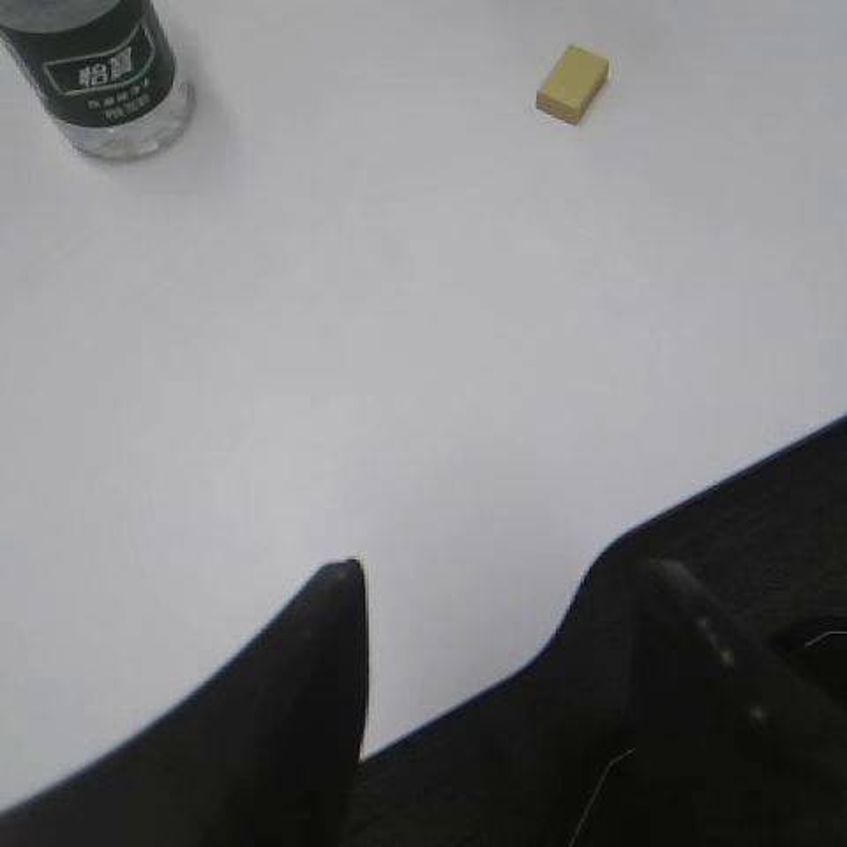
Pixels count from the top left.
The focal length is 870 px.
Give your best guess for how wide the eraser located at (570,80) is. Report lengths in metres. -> Roughly 0.02m
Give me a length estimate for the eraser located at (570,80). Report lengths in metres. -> Roughly 0.03m
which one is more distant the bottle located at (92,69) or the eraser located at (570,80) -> The eraser
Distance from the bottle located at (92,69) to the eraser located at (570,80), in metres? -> Roughly 0.19m
